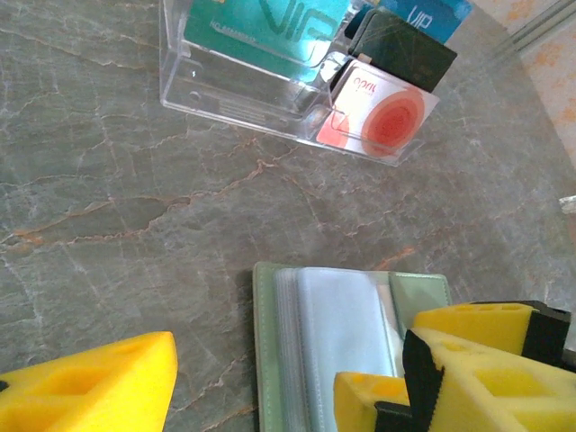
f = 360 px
Q1. what depth is the spot at 71,126 at
Reply in plain English.
A1. 0.161 metres from the camera.

Q2. How much distance separates the camera from the point at 337,315? Reply in plain English.
A2. About 0.185 metres from the camera.

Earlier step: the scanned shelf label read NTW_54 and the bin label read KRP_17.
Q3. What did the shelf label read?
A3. NTW_54

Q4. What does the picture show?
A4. Yellow gripper fingers are over a grey marbled surface with a green wallet-like item holding clear sleeves and a clear tray of colourful boxes or cards.

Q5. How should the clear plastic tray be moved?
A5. Keep it level so nothing spills

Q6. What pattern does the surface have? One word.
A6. Marbled

Q7. what is distance of the card holder at 266,360 to the camera
Reply in plain English.
A7. 0.171 metres from the camera.

Q8. How far into the scene is the spot at 565,272, counting from the camera? Reply in plain English.
A8. Depth: 0.418 metres.

